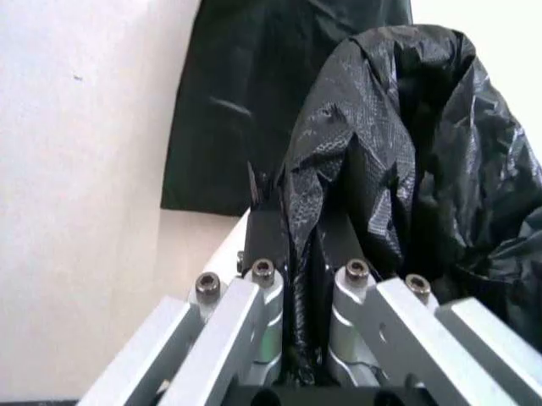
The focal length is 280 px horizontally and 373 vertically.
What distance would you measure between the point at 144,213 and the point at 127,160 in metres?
0.063

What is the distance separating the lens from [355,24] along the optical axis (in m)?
0.334

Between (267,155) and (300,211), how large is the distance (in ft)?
0.880

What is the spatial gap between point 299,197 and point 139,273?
0.385 m

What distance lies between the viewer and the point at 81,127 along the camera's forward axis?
0.321 metres

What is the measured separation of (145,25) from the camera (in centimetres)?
29.8

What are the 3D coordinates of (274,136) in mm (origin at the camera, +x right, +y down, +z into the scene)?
(7, -69, 363)

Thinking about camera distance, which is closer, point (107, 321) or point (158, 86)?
point (158, 86)

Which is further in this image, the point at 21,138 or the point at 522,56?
the point at 522,56

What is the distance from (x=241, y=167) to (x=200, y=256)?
5.58 inches

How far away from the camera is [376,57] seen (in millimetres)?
128

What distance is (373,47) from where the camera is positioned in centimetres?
12.9

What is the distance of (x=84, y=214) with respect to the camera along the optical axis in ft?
1.191

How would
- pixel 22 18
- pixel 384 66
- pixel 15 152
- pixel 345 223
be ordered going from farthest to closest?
pixel 15 152, pixel 22 18, pixel 384 66, pixel 345 223

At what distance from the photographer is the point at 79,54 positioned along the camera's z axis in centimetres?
29.3

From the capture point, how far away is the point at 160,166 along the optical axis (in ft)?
1.195

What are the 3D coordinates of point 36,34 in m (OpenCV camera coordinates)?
(-0.238, -0.132, 0.277)

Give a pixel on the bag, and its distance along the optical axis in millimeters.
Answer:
(372,161), 112 millimeters
